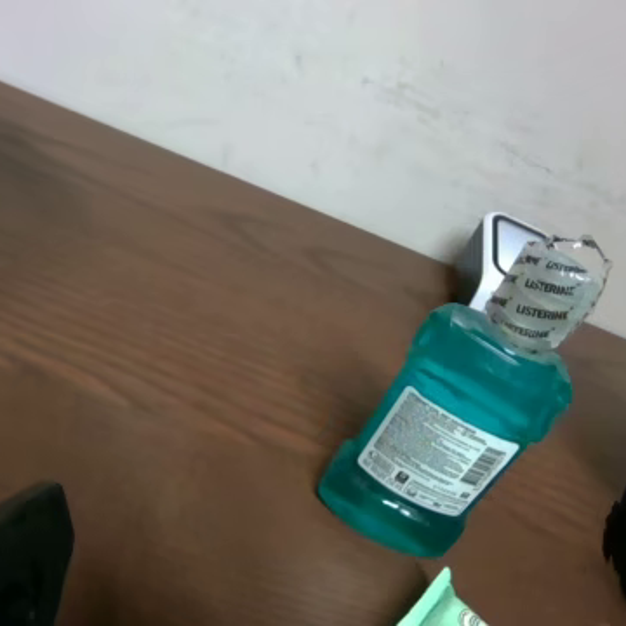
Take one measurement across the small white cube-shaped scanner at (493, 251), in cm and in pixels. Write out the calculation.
Actual size: about 9.4 cm
Edges: (456, 293), (520, 222)
Size in the image = sqrt((520 - 456)^2 + (293 - 222)^2) = 96 px
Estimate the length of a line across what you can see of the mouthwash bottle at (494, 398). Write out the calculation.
Actual size: about 7.2 cm
Edges: (413, 340), (544, 434)
Size in the image = sqrt((544 - 413)^2 + (434 - 340)^2) = 161 px
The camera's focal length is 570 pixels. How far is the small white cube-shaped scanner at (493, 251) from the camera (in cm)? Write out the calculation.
Depth = focal length * actual size / size in the image = 570 * 9.4 / 96 = 55.8 cm
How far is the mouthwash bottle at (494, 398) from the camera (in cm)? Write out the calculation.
Depth = focal length * actual size / size in the image = 570 * 7.2 / 161 = 25.5 cm
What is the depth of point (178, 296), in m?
0.399
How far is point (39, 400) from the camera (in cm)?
28.3
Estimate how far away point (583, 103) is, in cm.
55.6
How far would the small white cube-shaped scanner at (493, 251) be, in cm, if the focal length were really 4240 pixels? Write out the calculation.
Depth = focal length * actual size / size in the image = 4240 * 9.4 / 96 = 415.2 cm
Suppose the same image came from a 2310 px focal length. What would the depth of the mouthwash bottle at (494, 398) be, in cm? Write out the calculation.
Depth = focal length * actual size / size in the image = 2310 * 7.2 / 161 = 103.3 cm
